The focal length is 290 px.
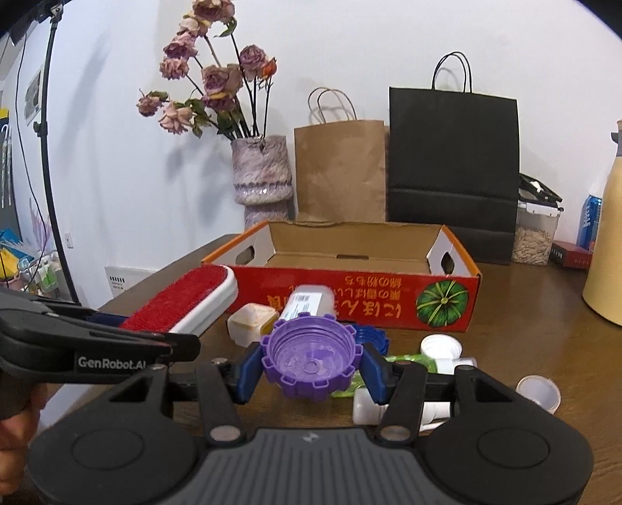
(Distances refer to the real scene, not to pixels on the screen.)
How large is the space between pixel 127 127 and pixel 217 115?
51.8cm

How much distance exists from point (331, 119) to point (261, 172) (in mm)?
207

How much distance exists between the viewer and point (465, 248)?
49.2 centimetres

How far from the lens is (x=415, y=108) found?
43.4 cm

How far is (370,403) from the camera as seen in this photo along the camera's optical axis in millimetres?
189

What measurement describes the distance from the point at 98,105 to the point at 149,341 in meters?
1.237

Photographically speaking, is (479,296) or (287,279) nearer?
(287,279)

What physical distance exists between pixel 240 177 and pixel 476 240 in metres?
0.493

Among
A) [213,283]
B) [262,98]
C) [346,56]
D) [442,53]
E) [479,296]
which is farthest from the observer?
[262,98]

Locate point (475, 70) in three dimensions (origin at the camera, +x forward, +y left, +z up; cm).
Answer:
(42.6, -35.4, 45.7)

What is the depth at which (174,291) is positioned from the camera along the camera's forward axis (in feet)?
0.692

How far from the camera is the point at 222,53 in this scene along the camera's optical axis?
0.570 m

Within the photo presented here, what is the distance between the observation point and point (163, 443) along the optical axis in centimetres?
4.7

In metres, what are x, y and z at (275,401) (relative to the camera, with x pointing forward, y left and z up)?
(0.228, 0.031, -0.102)

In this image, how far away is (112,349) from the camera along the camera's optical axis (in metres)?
0.094

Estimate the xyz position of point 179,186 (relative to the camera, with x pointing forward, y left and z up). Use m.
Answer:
(0.785, 0.406, 0.287)

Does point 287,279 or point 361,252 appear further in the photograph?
point 361,252

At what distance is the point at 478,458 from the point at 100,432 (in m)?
0.080

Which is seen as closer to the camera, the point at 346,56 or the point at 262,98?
the point at 346,56

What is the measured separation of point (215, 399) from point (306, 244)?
481 millimetres

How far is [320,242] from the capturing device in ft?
1.748

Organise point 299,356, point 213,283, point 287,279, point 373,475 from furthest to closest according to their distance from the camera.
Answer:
point 287,279 → point 213,283 → point 299,356 → point 373,475

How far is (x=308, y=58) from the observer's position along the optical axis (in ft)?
1.738
